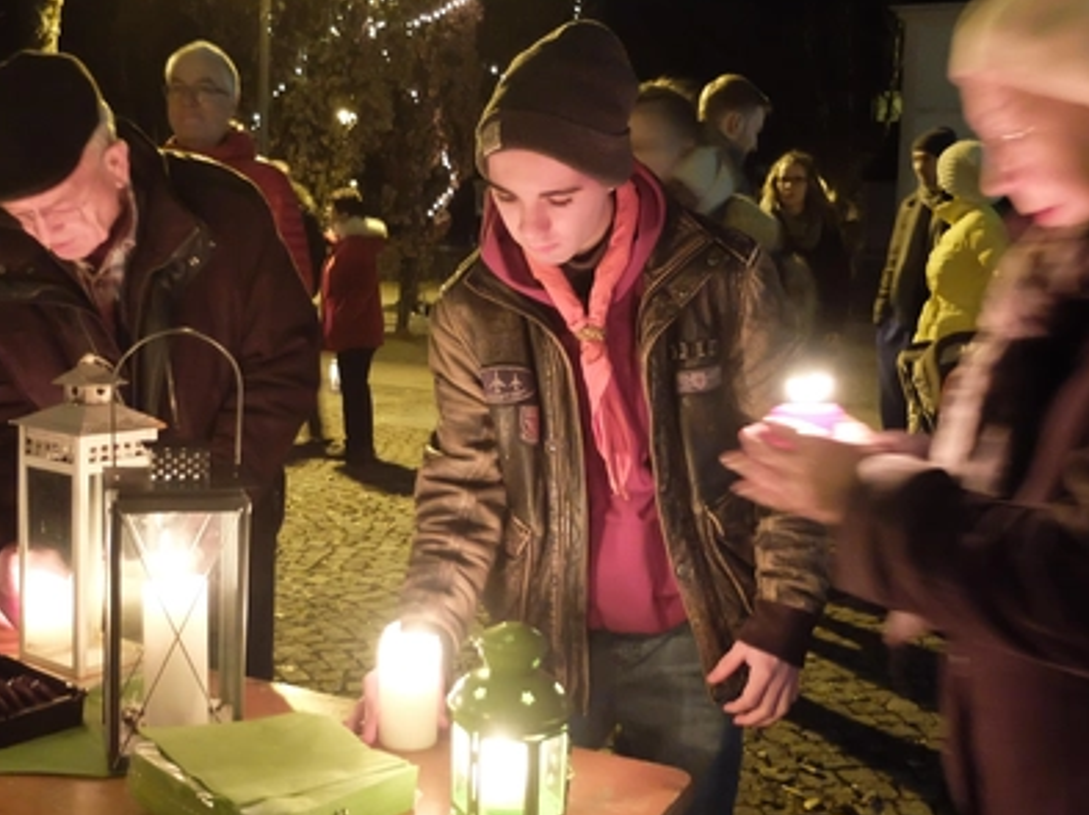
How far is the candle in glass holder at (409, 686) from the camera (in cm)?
227.5
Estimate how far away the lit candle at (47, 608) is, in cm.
253.9
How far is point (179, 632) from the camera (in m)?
2.217
